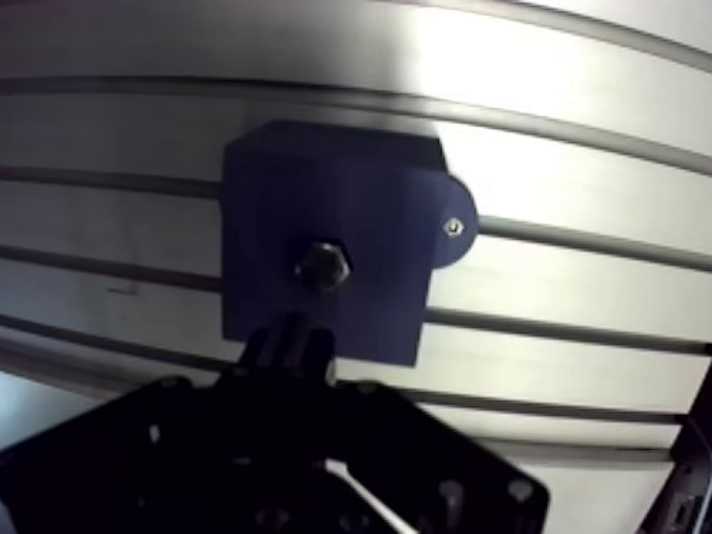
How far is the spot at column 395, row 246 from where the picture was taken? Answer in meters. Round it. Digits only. 0.18
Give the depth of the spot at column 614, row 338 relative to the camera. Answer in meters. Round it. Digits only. 0.27
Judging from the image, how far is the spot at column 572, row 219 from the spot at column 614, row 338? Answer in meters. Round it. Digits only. 0.08
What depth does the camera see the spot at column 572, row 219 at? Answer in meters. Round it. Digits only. 0.24
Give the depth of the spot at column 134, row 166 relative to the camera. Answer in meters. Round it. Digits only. 0.25
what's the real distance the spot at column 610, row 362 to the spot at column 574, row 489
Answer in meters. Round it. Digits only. 0.09
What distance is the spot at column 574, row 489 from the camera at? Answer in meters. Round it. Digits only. 0.29
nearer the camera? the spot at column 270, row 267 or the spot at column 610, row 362 spot at column 270, row 267
